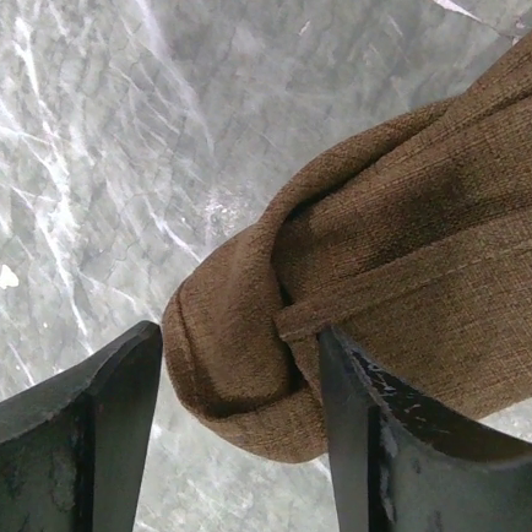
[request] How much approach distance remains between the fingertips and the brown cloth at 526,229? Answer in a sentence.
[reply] For the fingertips to be even with the brown cloth at 526,229, the arm must advance 0.8 cm.
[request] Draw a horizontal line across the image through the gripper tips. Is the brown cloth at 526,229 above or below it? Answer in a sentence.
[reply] In the image, the brown cloth at 526,229 is above the gripper tips.
